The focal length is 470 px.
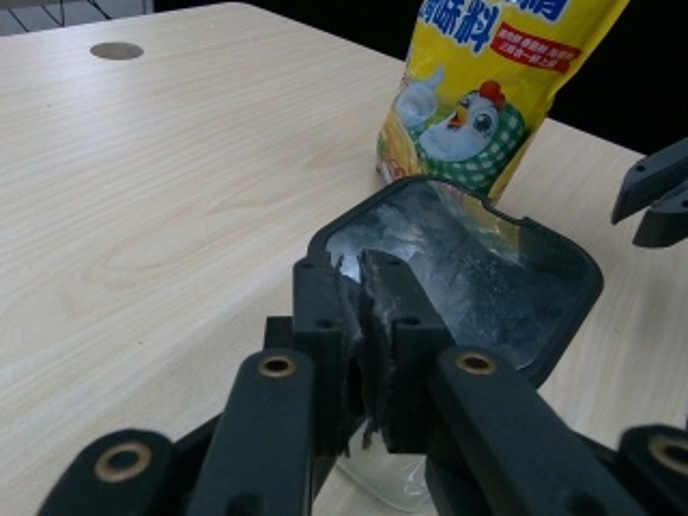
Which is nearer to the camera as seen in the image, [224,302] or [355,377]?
[355,377]

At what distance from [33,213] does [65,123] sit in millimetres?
109

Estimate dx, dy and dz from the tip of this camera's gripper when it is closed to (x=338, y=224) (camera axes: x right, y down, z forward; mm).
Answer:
(-3, -18, 29)

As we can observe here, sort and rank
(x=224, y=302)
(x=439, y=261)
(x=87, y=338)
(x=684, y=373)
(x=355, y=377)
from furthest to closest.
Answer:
(x=684, y=373), (x=224, y=302), (x=87, y=338), (x=439, y=261), (x=355, y=377)

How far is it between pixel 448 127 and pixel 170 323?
17.8cm

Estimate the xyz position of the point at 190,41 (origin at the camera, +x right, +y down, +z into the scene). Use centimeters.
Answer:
(-16.6, -23.3, 48.9)

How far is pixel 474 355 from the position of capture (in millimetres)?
76

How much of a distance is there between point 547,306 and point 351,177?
239mm

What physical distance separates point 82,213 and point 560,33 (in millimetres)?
262

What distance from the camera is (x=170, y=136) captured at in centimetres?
33.8

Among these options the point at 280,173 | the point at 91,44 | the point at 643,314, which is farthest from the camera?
the point at 91,44

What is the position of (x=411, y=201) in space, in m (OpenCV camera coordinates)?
(0.022, -0.019, 0.159)

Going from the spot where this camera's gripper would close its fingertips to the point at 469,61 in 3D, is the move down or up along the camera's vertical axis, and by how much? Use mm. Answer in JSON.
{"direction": "up", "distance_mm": 108}

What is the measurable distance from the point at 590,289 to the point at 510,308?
0.03m

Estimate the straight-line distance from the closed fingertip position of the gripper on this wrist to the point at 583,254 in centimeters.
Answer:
7.1

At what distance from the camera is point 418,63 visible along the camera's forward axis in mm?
267

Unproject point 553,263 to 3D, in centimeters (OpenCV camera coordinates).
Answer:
(5.7, 0.1, 13.3)

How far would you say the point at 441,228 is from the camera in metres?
0.15

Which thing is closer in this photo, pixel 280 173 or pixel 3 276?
pixel 3 276

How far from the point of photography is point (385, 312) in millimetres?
86

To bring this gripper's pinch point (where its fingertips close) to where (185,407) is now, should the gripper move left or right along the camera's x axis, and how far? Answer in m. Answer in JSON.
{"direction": "left", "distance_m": 0.065}

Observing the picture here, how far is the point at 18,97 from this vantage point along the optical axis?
0.34m

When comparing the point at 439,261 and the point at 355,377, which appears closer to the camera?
the point at 355,377

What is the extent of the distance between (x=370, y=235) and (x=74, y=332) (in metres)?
0.15

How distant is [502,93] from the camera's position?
238 millimetres

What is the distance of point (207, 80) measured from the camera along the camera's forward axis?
16.63 inches

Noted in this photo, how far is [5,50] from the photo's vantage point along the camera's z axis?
400 millimetres
